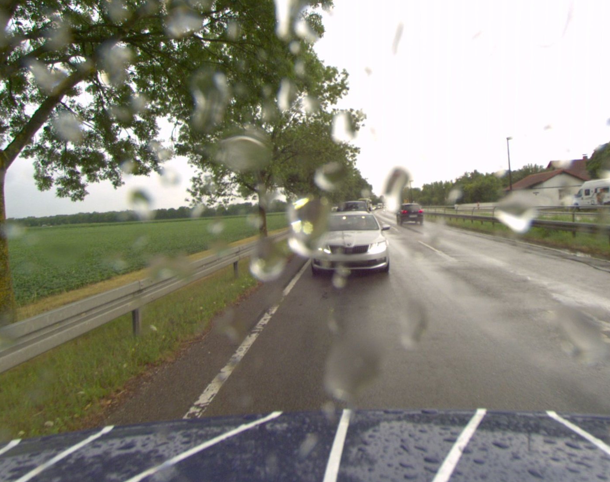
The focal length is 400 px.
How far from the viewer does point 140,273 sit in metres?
19.8

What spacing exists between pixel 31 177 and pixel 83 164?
1.29m

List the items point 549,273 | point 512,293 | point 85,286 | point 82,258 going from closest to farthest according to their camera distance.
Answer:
1. point 512,293
2. point 549,273
3. point 85,286
4. point 82,258

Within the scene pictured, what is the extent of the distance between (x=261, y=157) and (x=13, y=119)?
14218 millimetres

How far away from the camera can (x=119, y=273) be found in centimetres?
2098

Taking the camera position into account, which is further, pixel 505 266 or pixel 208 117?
pixel 208 117

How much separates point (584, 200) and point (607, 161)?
382 centimetres

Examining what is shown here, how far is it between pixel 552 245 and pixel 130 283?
15.9 metres

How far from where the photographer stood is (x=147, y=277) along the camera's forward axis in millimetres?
17911

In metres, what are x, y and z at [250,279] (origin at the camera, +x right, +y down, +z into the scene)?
(-1.14, 0.83, 9.02)

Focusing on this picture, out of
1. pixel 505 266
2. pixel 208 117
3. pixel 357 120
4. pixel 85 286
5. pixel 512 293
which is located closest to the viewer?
pixel 512 293

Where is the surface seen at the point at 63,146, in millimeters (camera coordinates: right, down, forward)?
(-6283, -2540, 11096)

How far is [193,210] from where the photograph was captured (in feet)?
82.7

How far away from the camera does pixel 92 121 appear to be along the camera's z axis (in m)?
11.3

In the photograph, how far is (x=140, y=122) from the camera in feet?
37.5

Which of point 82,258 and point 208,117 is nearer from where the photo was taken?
point 208,117

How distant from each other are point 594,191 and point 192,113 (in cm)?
3264

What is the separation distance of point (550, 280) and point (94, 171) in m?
12.8

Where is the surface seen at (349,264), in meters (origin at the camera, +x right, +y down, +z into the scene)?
(1.01, 0.50, 8.62)

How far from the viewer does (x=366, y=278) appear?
8.31 m

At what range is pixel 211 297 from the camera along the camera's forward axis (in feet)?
25.5

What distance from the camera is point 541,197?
45559 millimetres

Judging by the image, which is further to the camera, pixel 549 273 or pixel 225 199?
pixel 225 199
